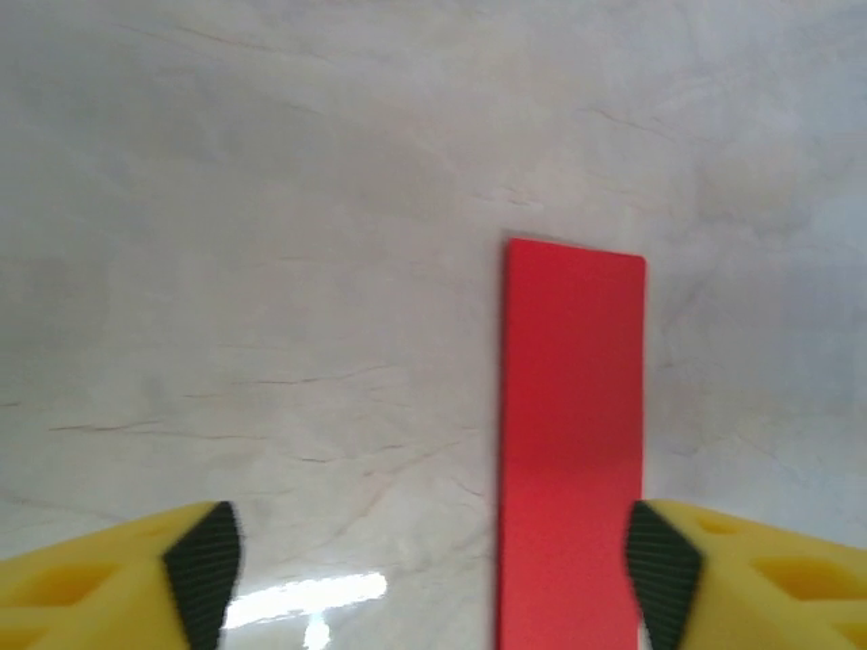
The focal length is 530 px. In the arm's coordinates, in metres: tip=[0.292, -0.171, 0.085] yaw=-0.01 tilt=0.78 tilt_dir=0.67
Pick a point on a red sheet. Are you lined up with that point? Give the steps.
Red sheet: at (573, 355)
Going straight down, the gripper lands at: (279, 456)
Gap right in the image ≈ 0.124 m
Gap up in the image ≈ 0.024 m
Image right, in the arm's axes = (cos(yaw), sin(yaw)) = (cos(-0.01), sin(-0.01)) = (1.000, -0.010)
Image up, in the arm's axes = (-sin(yaw), cos(yaw)) = (0.010, 1.000)
Move = gap right · image right + gap up · image up = 0.124 · (1.000, -0.010) + 0.024 · (0.010, 1.000) = (0.124, 0.023) m
Goal = tip + move = (0.292, -0.171) + (0.124, 0.023) = (0.416, -0.148) m
Distance to move = √(0.124² + 0.023²) = 0.126 m
Lined up (within 0.02 m)? 0.126 ≥ 0.02, so no
